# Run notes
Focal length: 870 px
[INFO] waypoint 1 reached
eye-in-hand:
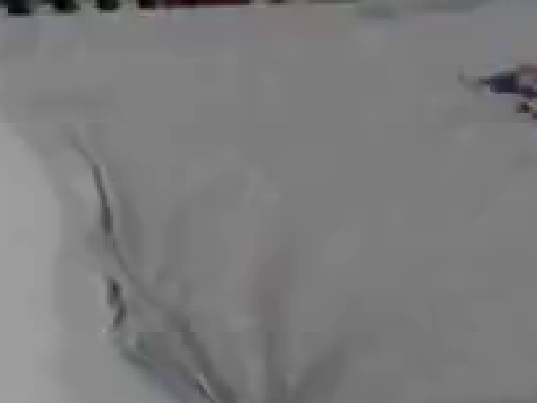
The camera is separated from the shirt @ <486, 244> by 37 cm.
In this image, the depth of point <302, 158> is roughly 43 cm.
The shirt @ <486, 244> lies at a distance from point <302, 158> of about 10 cm.
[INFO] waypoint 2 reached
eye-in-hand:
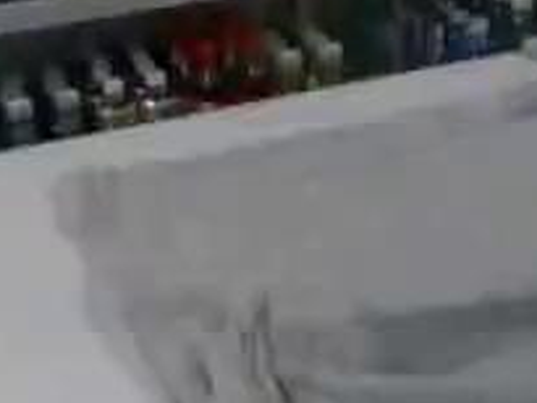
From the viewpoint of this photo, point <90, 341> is 34 cm away.
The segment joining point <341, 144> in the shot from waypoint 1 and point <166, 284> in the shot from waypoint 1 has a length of 15 cm.
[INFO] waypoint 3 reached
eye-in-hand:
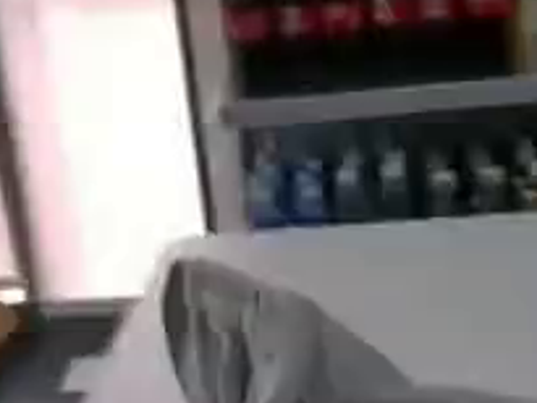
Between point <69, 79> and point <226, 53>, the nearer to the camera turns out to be point <226, 53>.
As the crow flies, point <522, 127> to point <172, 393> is 126 cm.
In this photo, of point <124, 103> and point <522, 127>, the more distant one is point <124, 103>.
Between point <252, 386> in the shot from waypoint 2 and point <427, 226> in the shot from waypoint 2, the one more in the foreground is point <252, 386> in the shot from waypoint 2.
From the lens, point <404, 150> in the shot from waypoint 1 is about 44 cm away.
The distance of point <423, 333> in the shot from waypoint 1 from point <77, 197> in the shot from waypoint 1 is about 17 cm.
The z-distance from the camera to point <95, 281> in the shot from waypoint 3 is 223 cm.
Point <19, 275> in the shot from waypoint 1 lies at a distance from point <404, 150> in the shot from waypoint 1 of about 21 cm.
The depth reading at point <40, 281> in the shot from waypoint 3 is 223 cm.
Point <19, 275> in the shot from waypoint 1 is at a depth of 33 cm.
